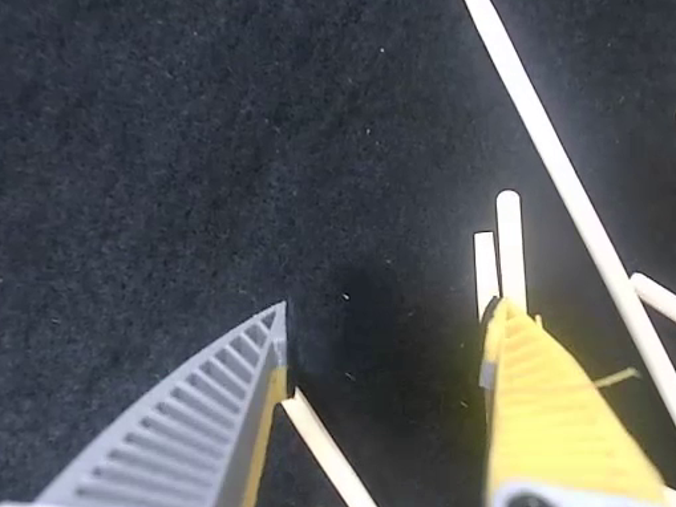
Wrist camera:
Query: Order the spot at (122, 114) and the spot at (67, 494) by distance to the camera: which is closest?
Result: the spot at (67, 494)
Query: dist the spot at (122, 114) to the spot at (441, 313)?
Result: roughly 0.094 metres
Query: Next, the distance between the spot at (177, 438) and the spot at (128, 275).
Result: roughly 0.069 metres
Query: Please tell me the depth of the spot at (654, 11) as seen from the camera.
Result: roughly 0.155 metres
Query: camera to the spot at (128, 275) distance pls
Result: roughly 0.150 metres
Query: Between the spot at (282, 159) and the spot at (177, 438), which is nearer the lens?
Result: the spot at (177, 438)
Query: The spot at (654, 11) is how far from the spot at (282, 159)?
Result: roughly 0.105 metres
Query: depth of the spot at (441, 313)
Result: roughly 0.152 metres
